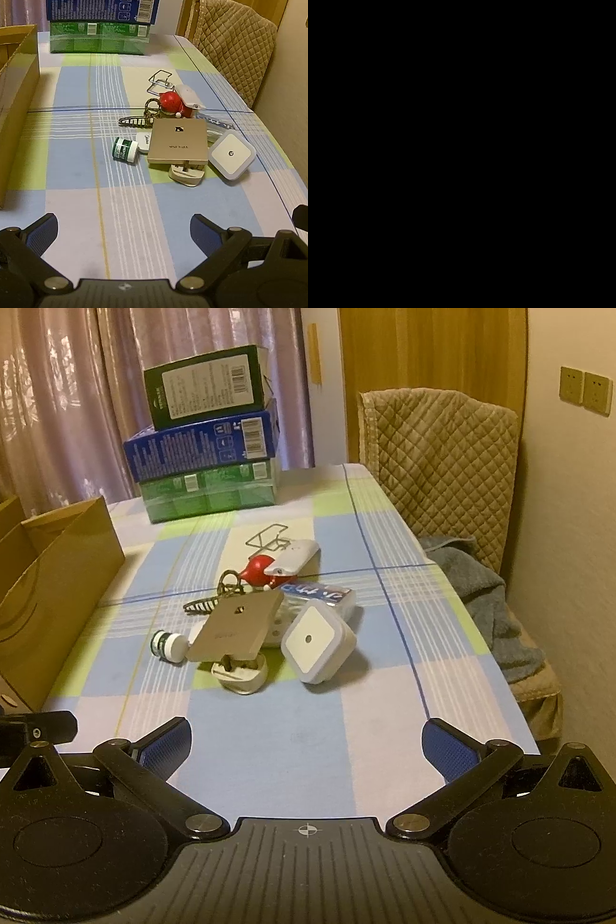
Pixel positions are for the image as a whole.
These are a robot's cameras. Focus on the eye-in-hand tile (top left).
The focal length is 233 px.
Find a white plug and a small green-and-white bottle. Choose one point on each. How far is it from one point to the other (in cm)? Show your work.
White plug: at (187, 175), depth ≈ 32.0 cm
Small green-and-white bottle: at (125, 149), depth ≈ 33.1 cm
Difference across the image ≈ 9.4 cm
Depth difference = 33.1 - 32.0 = 1.1 cm
Straight-line distance = sqrt(difference across the image^2 + depth difference^2) = sqrt(9.4^2 + 1.1^2) = 9.5 cm
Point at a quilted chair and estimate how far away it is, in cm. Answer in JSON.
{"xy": [235, 47], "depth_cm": 76.4}
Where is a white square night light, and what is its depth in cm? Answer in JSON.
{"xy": [232, 152], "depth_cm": 33.1}
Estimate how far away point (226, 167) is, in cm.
33.1
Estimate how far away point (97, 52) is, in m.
0.584
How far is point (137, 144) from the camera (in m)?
0.333
